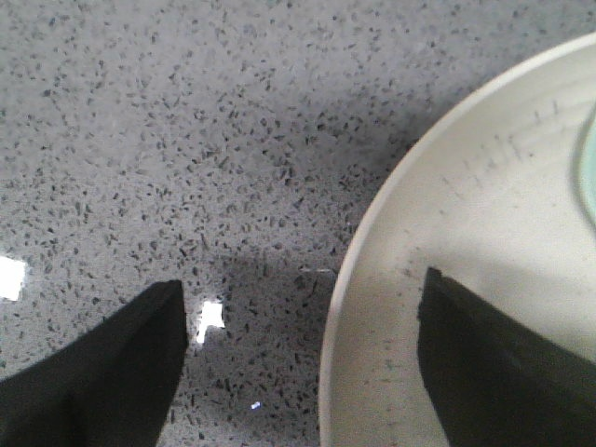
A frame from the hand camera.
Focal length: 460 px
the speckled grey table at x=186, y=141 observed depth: 16.1 cm
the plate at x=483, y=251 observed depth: 14.3 cm
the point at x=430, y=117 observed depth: 15.1 cm
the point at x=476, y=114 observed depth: 13.8 cm
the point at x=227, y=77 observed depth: 16.2 cm
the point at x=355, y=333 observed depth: 14.5 cm
